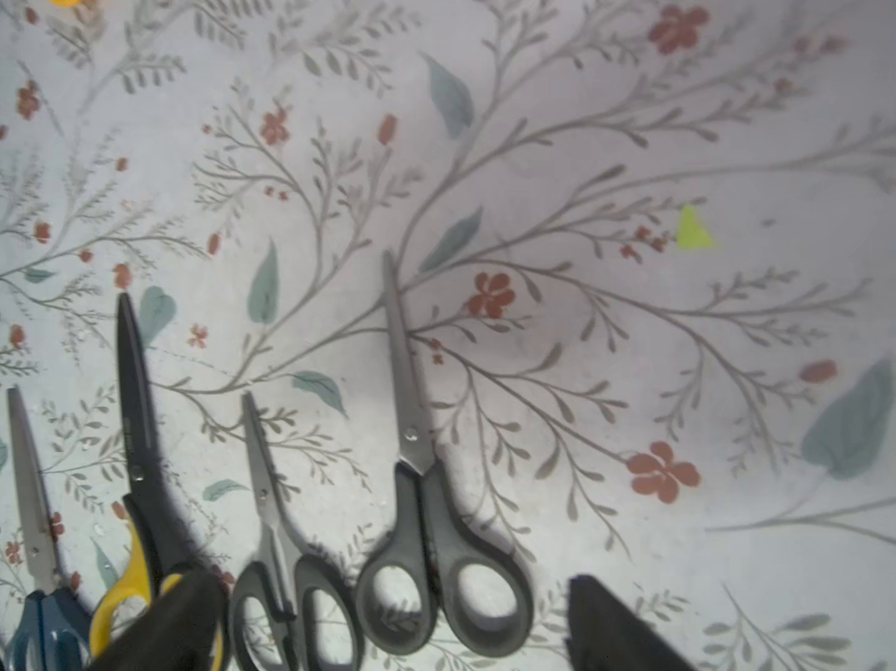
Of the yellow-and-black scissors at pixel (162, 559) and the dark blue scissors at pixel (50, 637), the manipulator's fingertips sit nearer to the yellow-and-black scissors.
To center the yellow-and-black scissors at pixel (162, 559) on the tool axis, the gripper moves 0.102 m to the left and 0.069 m down.
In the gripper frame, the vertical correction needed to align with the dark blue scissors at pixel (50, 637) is 0.120 m down.
